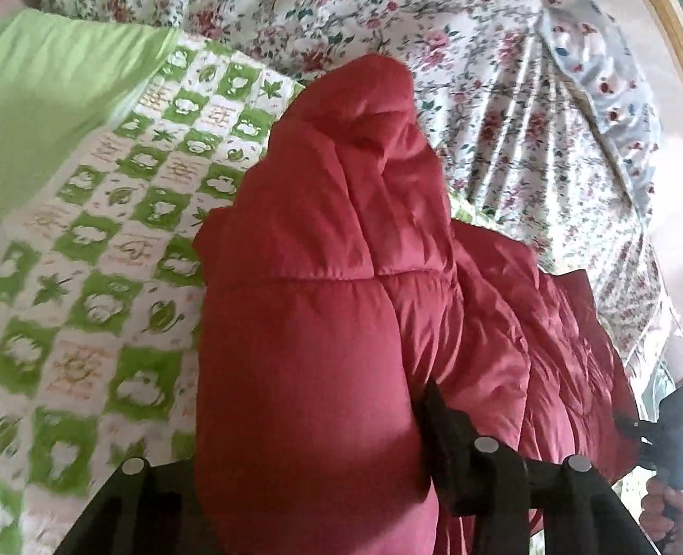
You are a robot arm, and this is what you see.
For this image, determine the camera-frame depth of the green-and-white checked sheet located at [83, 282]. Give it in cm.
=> 15.2
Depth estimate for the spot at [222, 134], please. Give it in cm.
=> 29.5
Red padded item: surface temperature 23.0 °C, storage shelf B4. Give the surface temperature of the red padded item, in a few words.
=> 23.0 °C
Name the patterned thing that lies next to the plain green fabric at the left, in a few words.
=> the green-and-white checked sheet
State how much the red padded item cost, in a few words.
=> can't tell from the photo
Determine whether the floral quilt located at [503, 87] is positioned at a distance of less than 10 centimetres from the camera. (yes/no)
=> No.
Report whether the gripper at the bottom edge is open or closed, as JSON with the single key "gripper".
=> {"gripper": "open"}
